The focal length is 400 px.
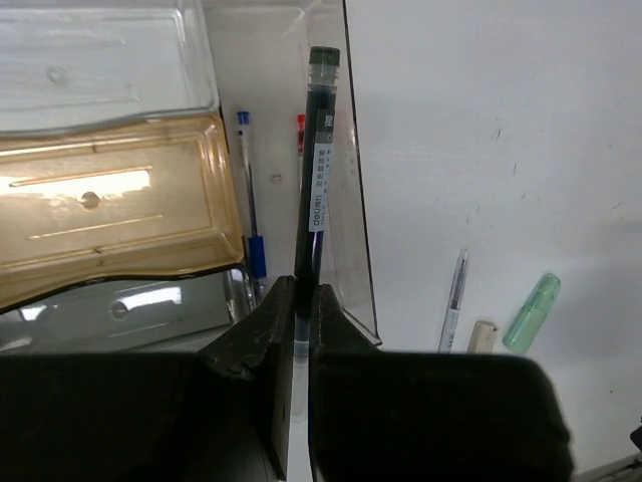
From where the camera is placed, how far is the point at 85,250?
0.246 m

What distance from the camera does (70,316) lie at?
251 millimetres

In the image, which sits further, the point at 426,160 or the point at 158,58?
the point at 426,160

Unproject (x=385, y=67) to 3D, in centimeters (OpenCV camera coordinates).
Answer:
(4.8, -13.1, 29.1)

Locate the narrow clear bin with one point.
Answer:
(277,181)

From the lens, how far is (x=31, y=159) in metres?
0.227

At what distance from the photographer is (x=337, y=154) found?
0.293m

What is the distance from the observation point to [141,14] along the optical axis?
231mm

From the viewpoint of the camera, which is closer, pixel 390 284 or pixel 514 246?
pixel 390 284

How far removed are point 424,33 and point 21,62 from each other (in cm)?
26.4

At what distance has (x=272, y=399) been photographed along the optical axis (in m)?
0.072

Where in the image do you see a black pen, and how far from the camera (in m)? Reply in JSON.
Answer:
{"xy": [320, 171], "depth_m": 0.117}

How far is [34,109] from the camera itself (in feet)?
0.730

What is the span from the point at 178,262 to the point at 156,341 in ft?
0.180

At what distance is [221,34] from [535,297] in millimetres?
358

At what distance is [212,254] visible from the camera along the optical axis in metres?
0.273

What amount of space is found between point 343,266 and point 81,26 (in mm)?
228

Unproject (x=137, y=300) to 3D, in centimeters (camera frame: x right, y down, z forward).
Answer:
(-12.3, 3.8, 26.3)

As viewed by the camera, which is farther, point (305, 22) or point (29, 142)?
point (305, 22)
